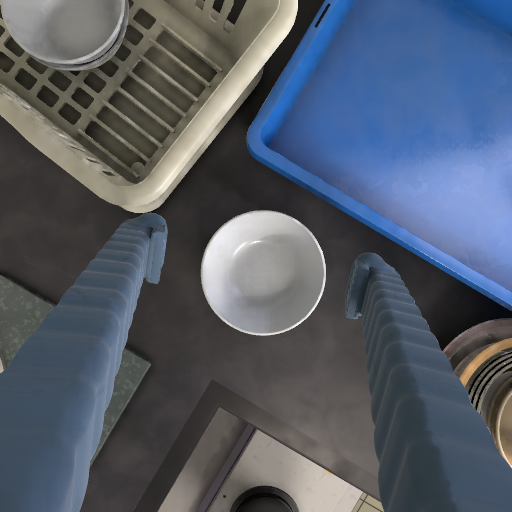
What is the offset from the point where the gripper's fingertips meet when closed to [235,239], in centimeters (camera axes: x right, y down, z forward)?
(-2.2, -2.3, 9.2)

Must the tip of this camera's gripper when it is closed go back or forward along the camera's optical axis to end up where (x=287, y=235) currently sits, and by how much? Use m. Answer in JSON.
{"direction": "forward", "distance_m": 0.089}

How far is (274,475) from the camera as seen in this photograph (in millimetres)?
1041

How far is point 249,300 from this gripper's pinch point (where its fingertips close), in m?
0.111

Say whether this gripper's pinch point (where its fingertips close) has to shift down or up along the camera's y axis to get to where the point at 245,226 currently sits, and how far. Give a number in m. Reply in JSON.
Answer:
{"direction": "up", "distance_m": 0.035}

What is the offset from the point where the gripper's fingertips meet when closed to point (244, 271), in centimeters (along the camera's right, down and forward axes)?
(-1.3, 1.1, 10.5)

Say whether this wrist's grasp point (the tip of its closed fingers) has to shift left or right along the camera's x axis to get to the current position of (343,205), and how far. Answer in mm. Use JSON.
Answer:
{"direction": "right", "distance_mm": 89}

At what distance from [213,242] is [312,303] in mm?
112

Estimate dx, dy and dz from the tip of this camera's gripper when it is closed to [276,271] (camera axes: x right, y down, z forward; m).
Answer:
(0.020, 0.011, 0.105)

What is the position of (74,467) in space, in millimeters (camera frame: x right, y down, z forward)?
(-34, 39, 72)

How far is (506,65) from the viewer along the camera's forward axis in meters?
0.460

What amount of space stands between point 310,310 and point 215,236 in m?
0.115

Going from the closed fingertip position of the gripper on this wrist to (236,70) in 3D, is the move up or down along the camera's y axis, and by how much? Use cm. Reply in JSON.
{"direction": "up", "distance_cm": 16.3}

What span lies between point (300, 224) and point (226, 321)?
0.116 m

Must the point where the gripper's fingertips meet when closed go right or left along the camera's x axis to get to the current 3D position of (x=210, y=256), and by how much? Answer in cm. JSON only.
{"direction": "left", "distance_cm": 4.6}

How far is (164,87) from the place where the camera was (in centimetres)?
45.7

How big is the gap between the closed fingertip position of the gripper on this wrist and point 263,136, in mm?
173

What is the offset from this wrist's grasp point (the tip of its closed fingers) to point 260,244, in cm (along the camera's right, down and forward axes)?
(0.3, -1.8, 10.5)

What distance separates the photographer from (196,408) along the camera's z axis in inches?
18.09

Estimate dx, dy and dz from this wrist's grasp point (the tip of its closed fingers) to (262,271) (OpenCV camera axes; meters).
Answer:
(0.006, 0.011, 0.105)
